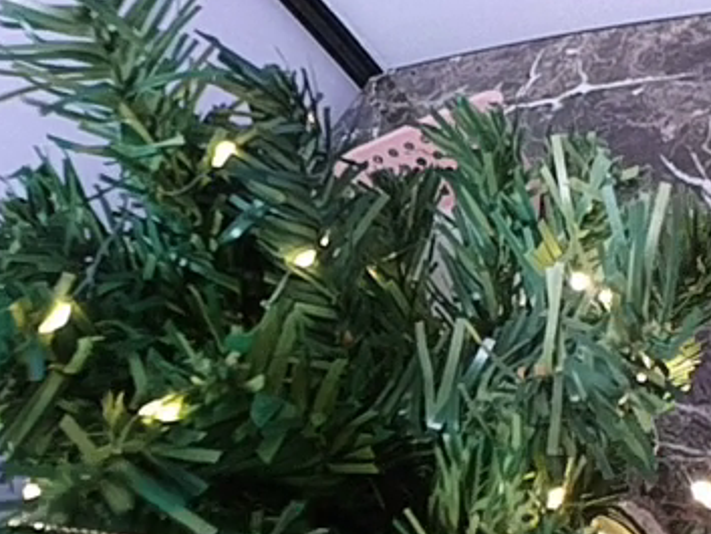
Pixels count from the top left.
Which one's further back, the spot at (x=341, y=129) or the spot at (x=669, y=502)?
=> the spot at (x=341, y=129)
Can you tell how far the spot at (x=299, y=452) is from the camera in cm? Spell it out.
=> twelve centimetres
Compare the depth of the spot at (x=407, y=484) and the spot at (x=397, y=53); which is closer to the camera?
=> the spot at (x=407, y=484)
how far apart the spot at (x=299, y=452) and the spot at (x=397, y=53)
Measure in cm. Spell it out.
=> seventy-eight centimetres
is the spot at (x=637, y=351) closer than 20 centimetres to the camera
(Y/N)
=> Y
